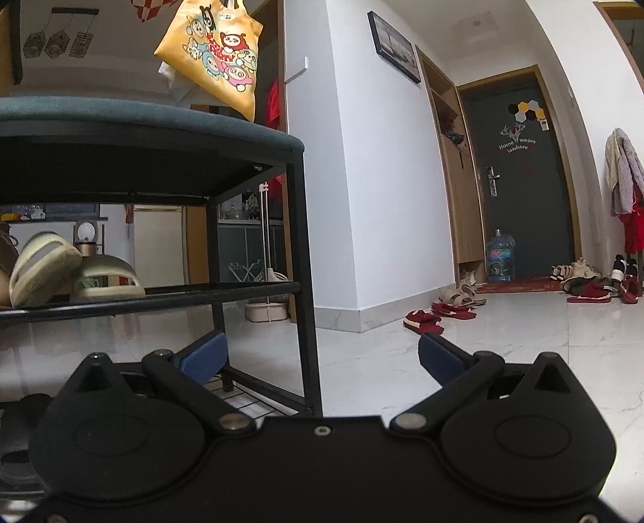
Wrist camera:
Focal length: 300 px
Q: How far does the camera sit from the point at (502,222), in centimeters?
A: 234 centimeters
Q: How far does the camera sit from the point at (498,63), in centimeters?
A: 218 centimeters
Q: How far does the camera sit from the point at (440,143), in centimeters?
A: 198 centimeters
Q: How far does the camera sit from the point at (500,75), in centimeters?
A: 218 centimeters
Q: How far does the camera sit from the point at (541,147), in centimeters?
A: 206 centimeters
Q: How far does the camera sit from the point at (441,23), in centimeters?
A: 216 centimeters
